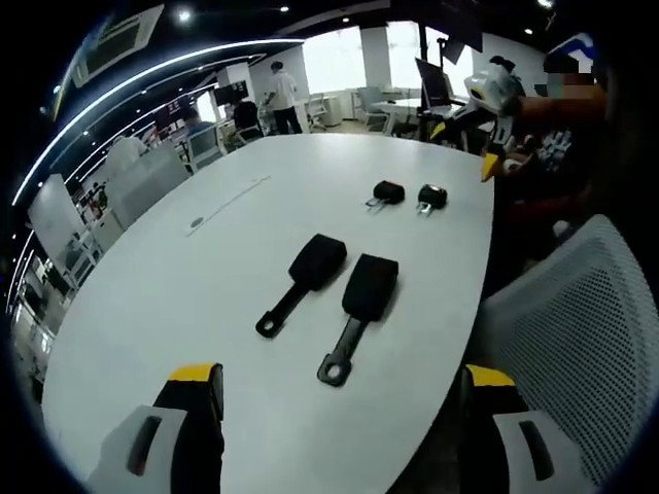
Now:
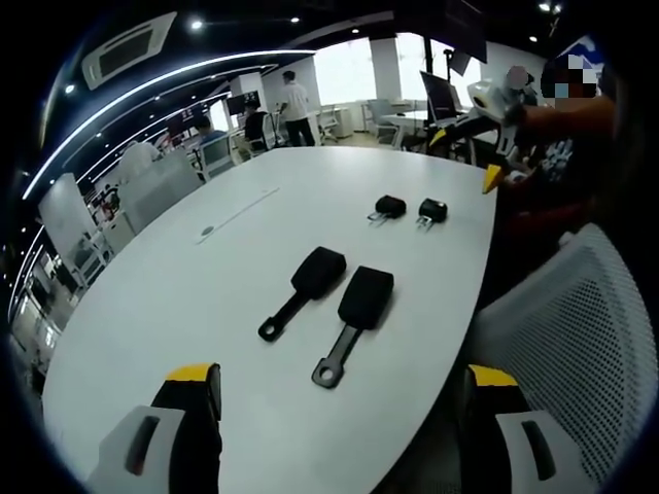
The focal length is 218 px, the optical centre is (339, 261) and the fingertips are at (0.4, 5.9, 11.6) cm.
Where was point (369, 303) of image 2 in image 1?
[374, 293]
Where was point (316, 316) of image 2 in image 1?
[317, 308]
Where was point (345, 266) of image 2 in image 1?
[346, 254]
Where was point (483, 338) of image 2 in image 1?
[489, 327]
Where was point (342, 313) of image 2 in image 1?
[346, 305]
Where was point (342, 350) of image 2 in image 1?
[347, 344]
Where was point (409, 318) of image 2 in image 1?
[414, 308]
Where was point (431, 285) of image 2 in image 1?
[436, 273]
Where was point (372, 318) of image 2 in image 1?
[377, 309]
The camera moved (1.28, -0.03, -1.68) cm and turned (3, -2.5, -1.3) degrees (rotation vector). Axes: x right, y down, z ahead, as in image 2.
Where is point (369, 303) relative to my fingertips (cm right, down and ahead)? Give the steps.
Match in image 1: (374, 293)
Lens distortion: small
Without the rotation = (374, 293) rotated by (-3, 2.5, 1.3) degrees = (383, 306)
Disparity in x = 383 - 369 = 14 px
Pixels from centre = 383 - 339 = 44 px
Depth = (focal length * move right - pixels from centre * move ahead) / disparity = (218 * 1.28 - 44 * (-1.68)) / 14 = (279.04 - (-73.92)) / 14 = 352.96 / 14 = 25.2 cm
Right of the camera = (x - centre x) * depth / focal length = (369 - 339) * 25.2 / 218 = 3.5 cm
Down from the camera = (y - centre y) * depth / focal length = (303 - 261) * 25.2 / 218 = 4.9 cm
Offset = (right, down, depth) - fingertips = (3.5, 4.9, 25.2) - (0.4, 5.9, 11.6) = (3.1, -1.0, 13.6) cm
Between the fingers? no
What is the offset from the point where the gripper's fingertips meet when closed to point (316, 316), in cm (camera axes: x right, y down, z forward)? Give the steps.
Match in image 1: (317, 308)
Lens distortion: small
Without the rotation = (317, 308) rotated by (-3, 2.5, 1.3) degrees = (325, 319)
Disparity in x = 325 - 316 = 9 px, too small to triangulate
Depth ~ 27.2 cm
Right of the camera ~ -2.9 cm
Down from the camera ~ 7.1 cm
Offset = (right, down, depth) - fingertips = (-2.9, 7.1, 27.2) - (0.4, 5.9, 11.6) = (-3.3, 1.2, 15.6) cm
Between the fingers? no
